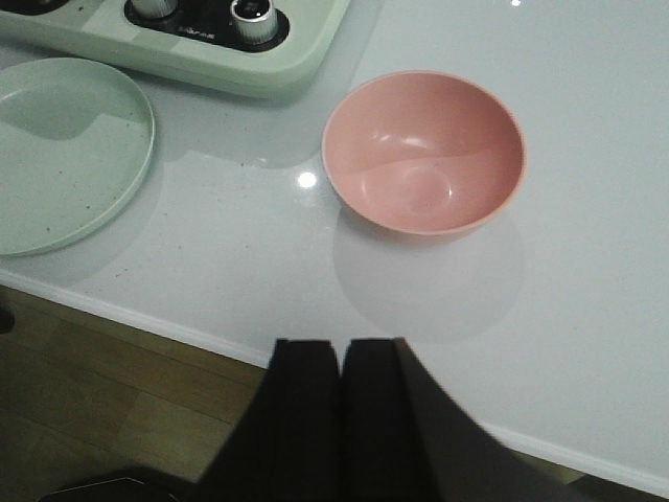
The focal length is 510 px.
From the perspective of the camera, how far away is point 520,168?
32.8 cm

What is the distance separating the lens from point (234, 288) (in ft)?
1.18

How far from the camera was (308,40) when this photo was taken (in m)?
0.39

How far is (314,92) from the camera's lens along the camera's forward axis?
0.44 m

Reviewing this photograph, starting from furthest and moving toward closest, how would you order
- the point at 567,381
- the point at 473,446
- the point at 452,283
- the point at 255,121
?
the point at 255,121 → the point at 452,283 → the point at 567,381 → the point at 473,446

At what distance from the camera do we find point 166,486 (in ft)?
3.38

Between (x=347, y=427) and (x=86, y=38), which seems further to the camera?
(x=86, y=38)

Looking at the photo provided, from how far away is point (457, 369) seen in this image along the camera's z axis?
1.081 ft

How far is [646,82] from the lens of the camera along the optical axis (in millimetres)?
437

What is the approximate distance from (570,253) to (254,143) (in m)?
0.25

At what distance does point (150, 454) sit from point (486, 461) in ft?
3.73

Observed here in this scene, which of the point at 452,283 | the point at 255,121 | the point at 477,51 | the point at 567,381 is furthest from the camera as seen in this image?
the point at 477,51

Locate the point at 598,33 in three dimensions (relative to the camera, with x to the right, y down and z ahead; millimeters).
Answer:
(239, -183, 465)

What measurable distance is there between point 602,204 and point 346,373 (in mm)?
348

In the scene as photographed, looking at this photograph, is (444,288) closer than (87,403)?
Yes

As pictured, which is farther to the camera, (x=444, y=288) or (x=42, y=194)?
(x=42, y=194)

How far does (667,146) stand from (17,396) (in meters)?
1.26

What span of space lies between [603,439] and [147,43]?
0.41 meters

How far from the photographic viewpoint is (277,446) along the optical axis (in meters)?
0.08

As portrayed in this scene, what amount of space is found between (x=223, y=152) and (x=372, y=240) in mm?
142

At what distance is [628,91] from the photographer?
0.43 metres

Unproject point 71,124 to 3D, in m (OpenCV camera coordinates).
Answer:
(-0.212, -0.093, 0.424)

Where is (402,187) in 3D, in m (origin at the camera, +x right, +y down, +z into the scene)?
(0.053, -0.038, 0.384)
